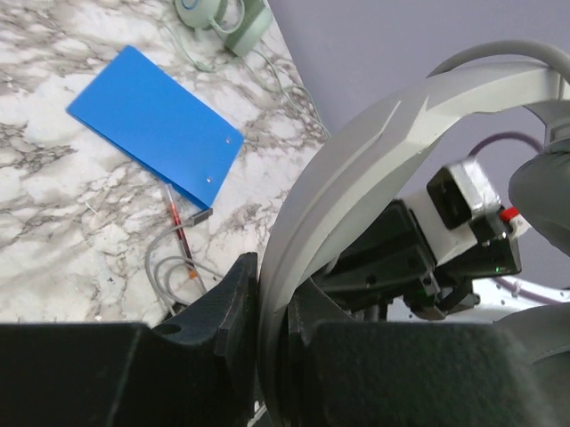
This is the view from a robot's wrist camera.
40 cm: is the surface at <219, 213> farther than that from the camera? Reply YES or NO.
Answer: YES
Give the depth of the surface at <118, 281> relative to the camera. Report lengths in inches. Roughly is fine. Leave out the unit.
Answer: 17
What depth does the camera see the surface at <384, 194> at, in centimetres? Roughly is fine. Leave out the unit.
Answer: 11
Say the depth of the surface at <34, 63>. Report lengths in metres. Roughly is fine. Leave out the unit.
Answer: 0.43
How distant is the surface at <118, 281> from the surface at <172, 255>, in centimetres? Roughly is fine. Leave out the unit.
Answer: 8
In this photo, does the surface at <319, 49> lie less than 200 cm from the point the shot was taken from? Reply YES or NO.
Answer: YES
